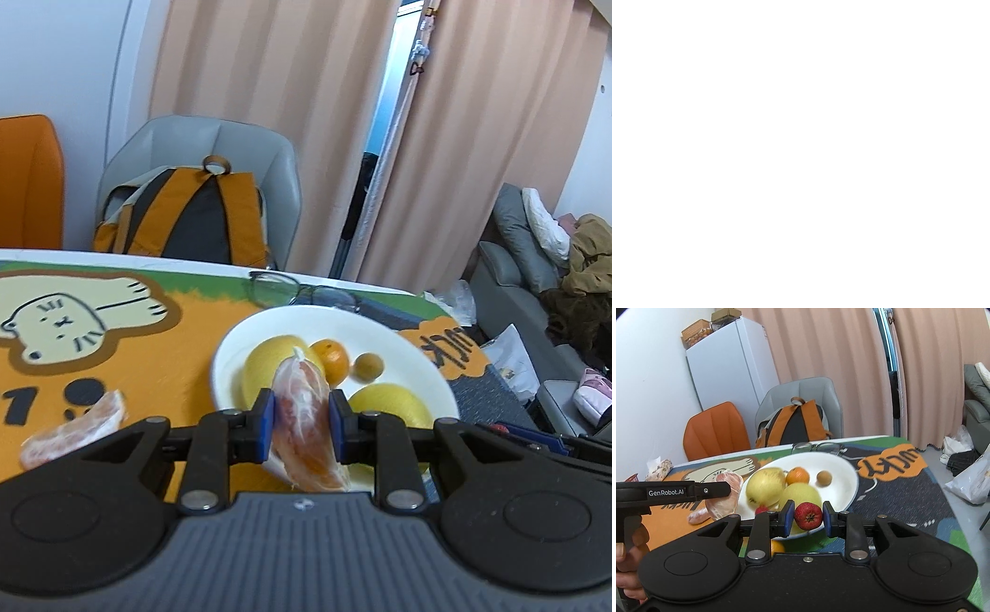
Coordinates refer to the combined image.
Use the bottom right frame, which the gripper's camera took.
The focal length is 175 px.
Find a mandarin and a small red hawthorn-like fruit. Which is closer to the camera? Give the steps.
Mandarin: at (798, 475), depth ≈ 30.1 cm
Small red hawthorn-like fruit: at (808, 515), depth ≈ 11.9 cm
Depths: 11.9 < 30.1
Closer: small red hawthorn-like fruit
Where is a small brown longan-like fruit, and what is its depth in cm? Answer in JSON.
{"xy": [824, 477], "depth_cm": 30.0}
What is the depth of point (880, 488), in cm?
27.7
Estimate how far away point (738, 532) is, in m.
0.08
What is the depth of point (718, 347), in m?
0.87
